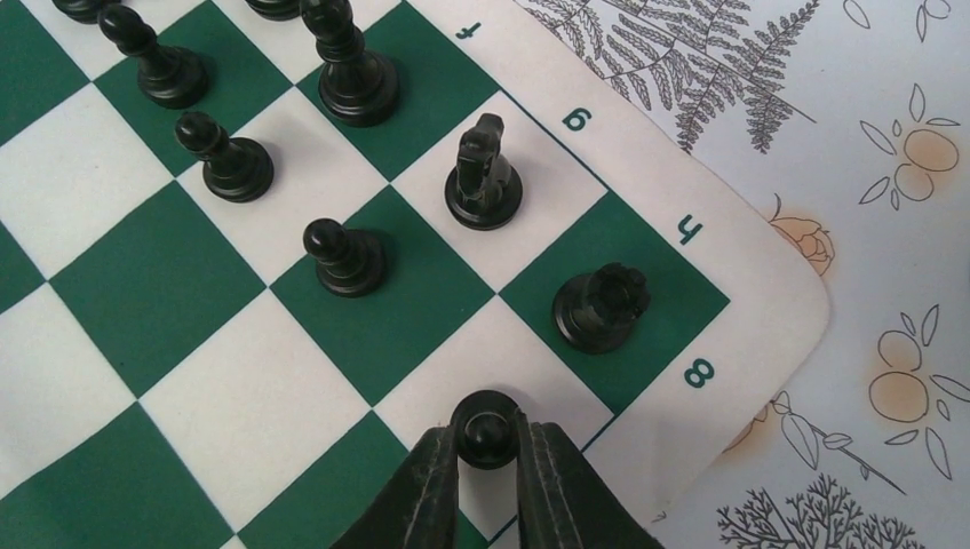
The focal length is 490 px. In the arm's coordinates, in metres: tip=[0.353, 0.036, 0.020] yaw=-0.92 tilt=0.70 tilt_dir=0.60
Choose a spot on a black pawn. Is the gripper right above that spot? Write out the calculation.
Black pawn: pixel (173, 79)
Where the gripper would land: (496, 452)
Gap right in the picture ≈ -0.077 m
Gap up in the picture ≈ 0.085 m
Picture right, in the arm's axes = (cos(yaw), sin(yaw)) = (cos(-0.92), sin(-0.92)) = (0.606, -0.796)
Picture up, in the arm's axes = (-sin(yaw), cos(yaw)) = (0.796, 0.606)
Move = gap right × picture right + gap up × picture up = -0.077 × (0.606, -0.796) + 0.085 × (0.796, 0.606) = (0.021, 0.113) m
Goal = tip + move = (0.353, 0.036) + (0.021, 0.113) = (0.374, 0.149) m
Distance to move = √(0.021² + 0.113²) = 0.115 m
Lined up (within 0.02 m)? 0.115 ≥ 0.02, so no
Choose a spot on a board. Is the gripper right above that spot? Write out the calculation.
Board: pixel (223, 397)
Where the gripper would land: (496, 452)
Gap right in the picture ≈ -0.059 m
Gap up in the picture ≈ 0.011 m
Picture right, in the arm's axes = (cos(yaw), sin(yaw)) = (cos(-0.92), sin(-0.92)) = (0.606, -0.796)
Picture up, in the arm's axes = (-sin(yaw), cos(yaw)) = (0.796, 0.606)
Move = gap right × picture right + gap up × picture up = -0.059 × (0.606, -0.796) + 0.011 × (0.796, 0.606) = (-0.027, 0.054) m
Goal = tip + move = (0.353, 0.036) + (-0.027, 0.054) = (0.326, 0.090) m
Distance to move = √((-0.027)² + 0.054²) = 0.060 m
Lined up (within 0.02 m)? 0.060 ≥ 0.02, so no
